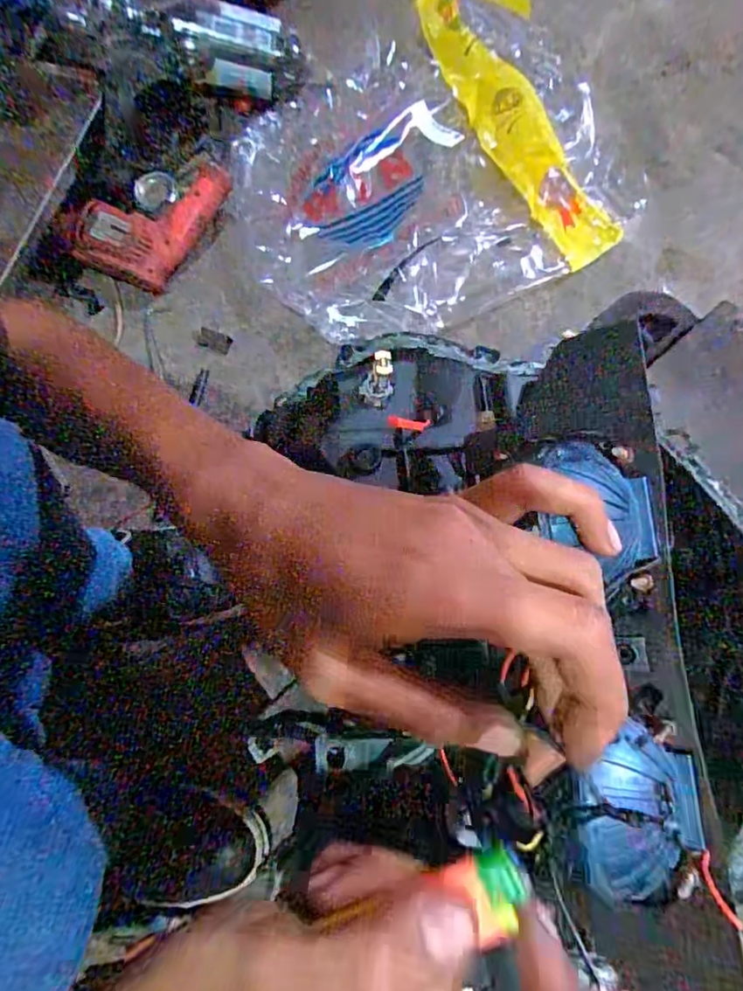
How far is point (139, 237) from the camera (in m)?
0.672
